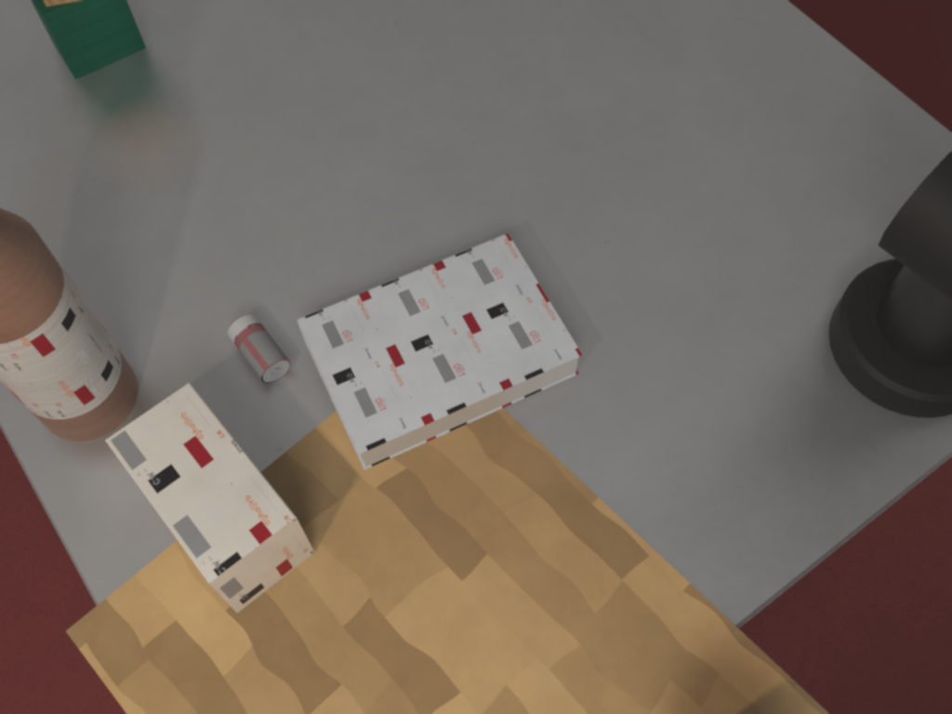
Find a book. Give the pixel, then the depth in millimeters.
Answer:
[438, 349], 732 millimeters

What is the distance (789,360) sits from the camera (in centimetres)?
76.1

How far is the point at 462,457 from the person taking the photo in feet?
2.377

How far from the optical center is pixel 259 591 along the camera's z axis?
0.672m

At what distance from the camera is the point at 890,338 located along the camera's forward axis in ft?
2.369

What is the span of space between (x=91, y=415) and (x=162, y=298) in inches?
4.95

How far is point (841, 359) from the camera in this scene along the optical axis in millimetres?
745

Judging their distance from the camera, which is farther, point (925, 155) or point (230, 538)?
point (925, 155)

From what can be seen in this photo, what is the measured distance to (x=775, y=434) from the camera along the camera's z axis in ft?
2.401

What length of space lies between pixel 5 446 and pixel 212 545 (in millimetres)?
1032

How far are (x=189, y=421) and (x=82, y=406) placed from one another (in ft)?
0.316

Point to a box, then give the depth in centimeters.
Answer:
(211, 497), 62.9 centimeters

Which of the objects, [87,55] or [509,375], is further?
[87,55]

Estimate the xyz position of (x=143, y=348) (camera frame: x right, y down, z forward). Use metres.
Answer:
(-0.262, -0.007, 0.772)

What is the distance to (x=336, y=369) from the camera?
0.725 m

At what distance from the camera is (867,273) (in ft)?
2.482

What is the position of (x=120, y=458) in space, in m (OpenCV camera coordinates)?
(-0.234, 0.067, 0.642)

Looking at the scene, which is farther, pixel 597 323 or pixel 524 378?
pixel 597 323

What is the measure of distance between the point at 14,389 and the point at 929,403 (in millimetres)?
644
